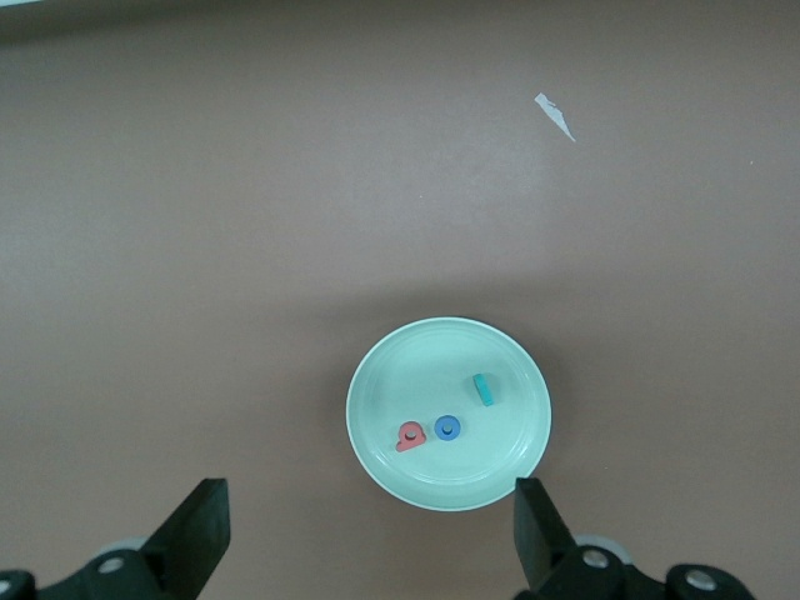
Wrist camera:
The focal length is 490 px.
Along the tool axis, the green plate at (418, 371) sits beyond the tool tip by 320mm.
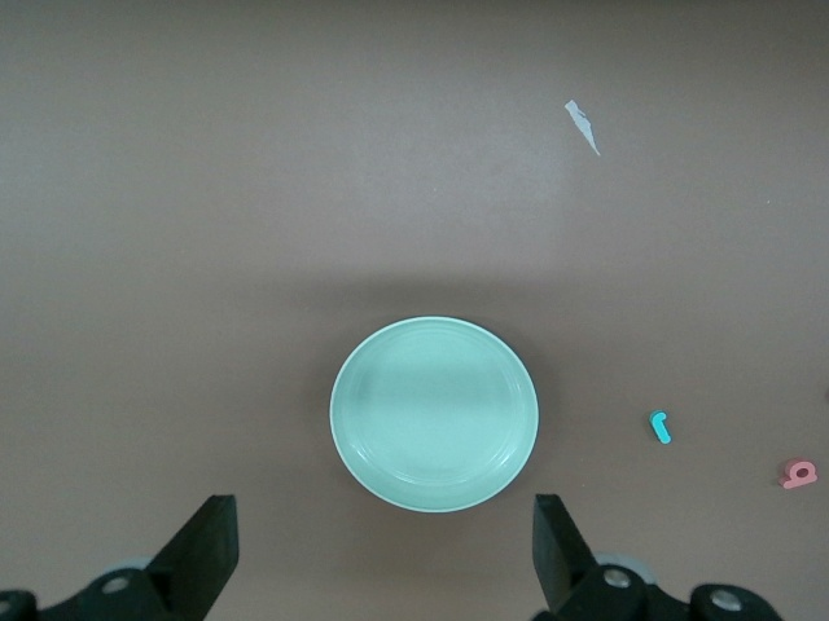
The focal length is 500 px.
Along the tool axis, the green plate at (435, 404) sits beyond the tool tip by 329mm.
